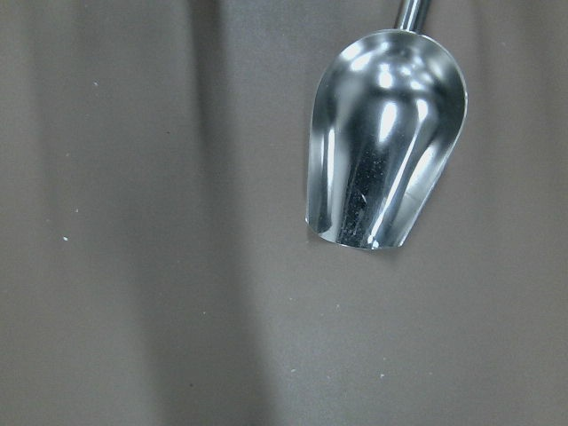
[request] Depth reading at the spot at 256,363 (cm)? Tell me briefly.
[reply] That's 31.5 centimetres.
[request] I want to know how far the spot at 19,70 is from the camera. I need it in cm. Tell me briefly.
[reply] It's roughly 30.4 centimetres from the lens.
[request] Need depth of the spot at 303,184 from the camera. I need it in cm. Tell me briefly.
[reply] Close to 30.7 centimetres.
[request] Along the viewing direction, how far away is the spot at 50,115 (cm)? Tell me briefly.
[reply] Looks like 30.6 centimetres.
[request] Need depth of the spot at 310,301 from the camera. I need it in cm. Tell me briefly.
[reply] It's about 31.1 centimetres away.
